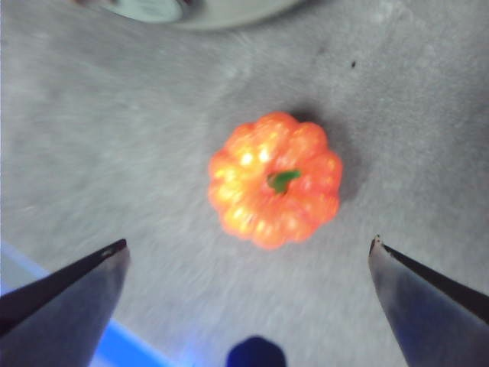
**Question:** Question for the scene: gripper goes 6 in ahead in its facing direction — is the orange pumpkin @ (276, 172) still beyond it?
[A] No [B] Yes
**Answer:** [A] No

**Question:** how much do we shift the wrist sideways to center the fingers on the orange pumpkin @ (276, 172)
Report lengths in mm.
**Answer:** Right: 15 mm

